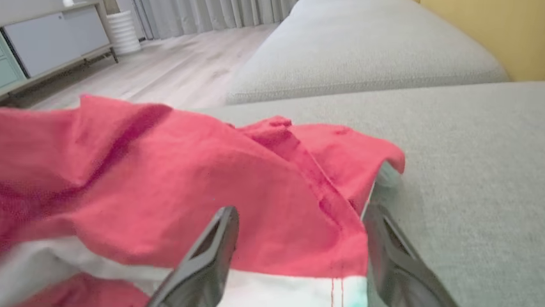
Between point (182,244) and point (261,38), the one that comes first in depth is point (182,244).
In camera coordinates, point (317,157) has a depth of 0.21 m.
A string stretched from point (248,17) to point (329,224) would measure 3.75 m.
From where the picture was taken, point (361,130) is about 0.30 m away.
Between point (329,224) and point (351,9), the nearer to the camera turns out to be point (329,224).
A string stretched from point (261,38) to point (182,244) would measure 2.94 m.
The distance from the camera to point (248,17) is 3.61 m.
